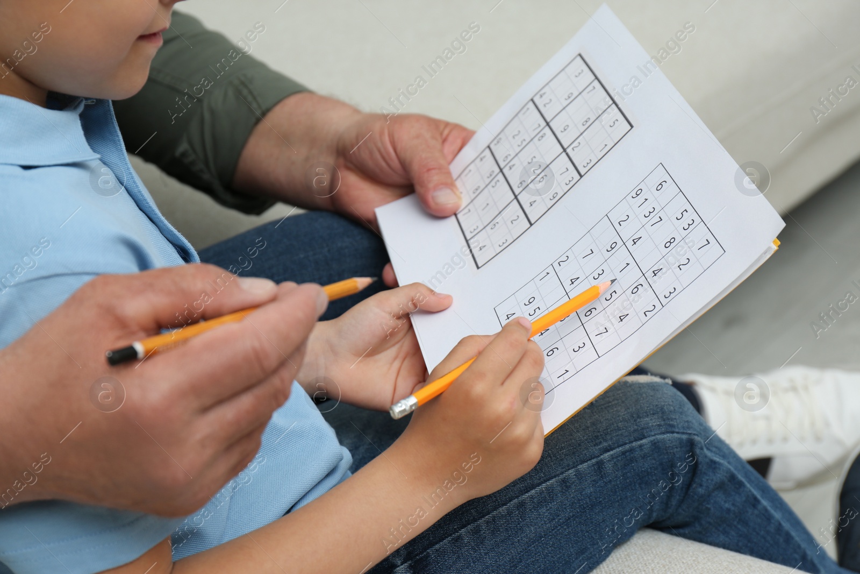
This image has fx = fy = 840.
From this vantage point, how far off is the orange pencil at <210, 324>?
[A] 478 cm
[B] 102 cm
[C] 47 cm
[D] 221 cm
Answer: C
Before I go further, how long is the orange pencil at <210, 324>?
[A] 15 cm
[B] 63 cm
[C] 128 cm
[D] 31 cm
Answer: A
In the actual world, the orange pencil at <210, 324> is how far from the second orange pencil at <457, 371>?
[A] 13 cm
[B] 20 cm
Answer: B
